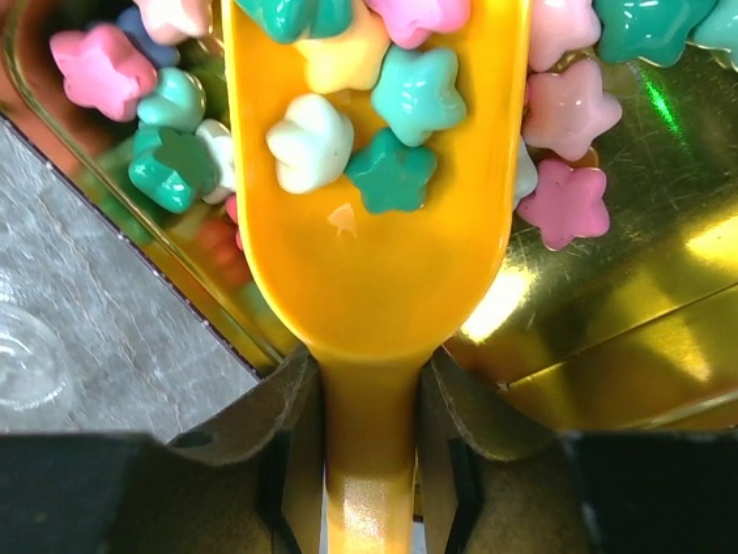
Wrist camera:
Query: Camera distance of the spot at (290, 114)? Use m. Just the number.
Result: 0.112
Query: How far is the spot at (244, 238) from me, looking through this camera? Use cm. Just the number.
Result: 10.8
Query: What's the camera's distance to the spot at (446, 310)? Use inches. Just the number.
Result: 4.4
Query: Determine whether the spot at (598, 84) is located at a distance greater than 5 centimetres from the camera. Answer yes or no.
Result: yes
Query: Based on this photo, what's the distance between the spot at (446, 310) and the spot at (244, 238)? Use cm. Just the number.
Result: 4.6
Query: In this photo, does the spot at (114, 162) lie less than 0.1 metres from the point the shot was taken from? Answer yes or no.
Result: no
